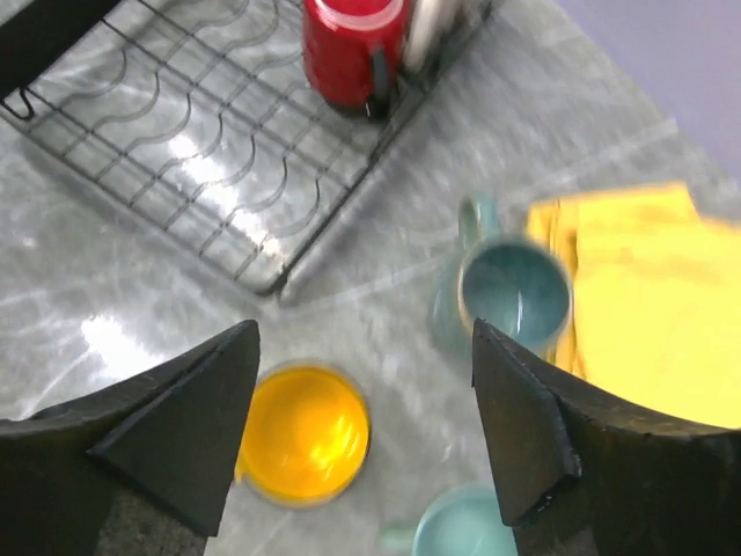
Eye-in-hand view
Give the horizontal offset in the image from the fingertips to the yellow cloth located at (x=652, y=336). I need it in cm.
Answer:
right 24.7
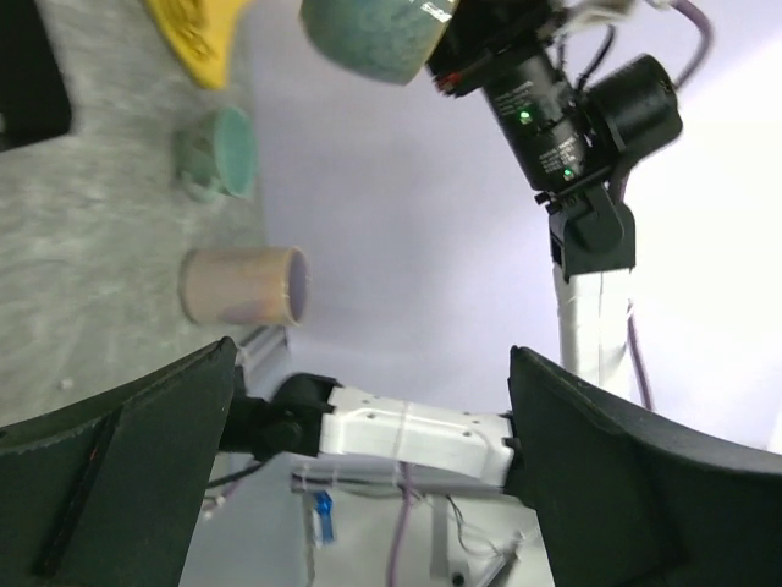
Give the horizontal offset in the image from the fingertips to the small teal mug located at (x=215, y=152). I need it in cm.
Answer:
left 16.7
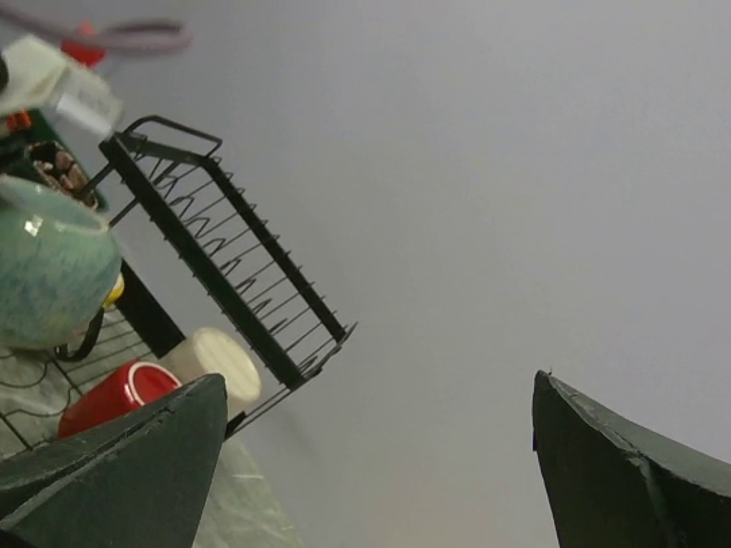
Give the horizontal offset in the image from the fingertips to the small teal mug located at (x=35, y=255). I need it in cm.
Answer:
left 20.9
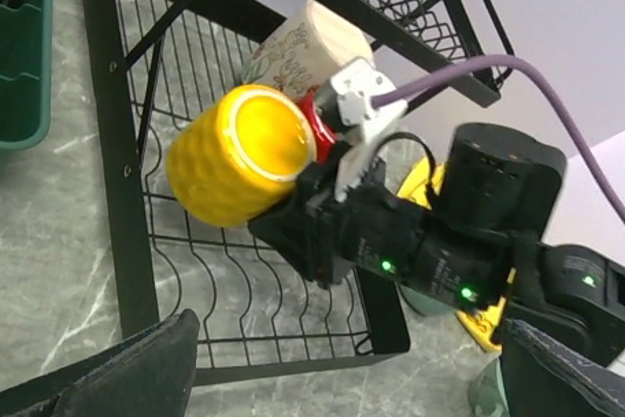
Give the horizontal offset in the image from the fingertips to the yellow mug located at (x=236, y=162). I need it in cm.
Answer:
left 8.6
